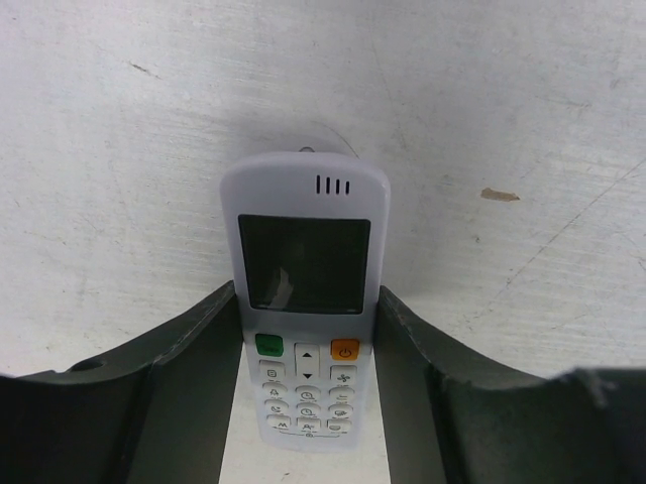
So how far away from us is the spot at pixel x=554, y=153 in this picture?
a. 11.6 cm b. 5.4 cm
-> a
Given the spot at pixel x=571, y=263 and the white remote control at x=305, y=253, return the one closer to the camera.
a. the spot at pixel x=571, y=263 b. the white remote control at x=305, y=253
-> b
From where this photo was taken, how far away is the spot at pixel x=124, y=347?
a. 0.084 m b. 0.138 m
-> a
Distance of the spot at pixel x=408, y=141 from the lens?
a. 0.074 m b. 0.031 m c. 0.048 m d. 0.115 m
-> d
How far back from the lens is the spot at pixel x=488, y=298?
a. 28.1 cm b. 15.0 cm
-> b
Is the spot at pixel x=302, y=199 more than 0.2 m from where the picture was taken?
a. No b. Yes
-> a
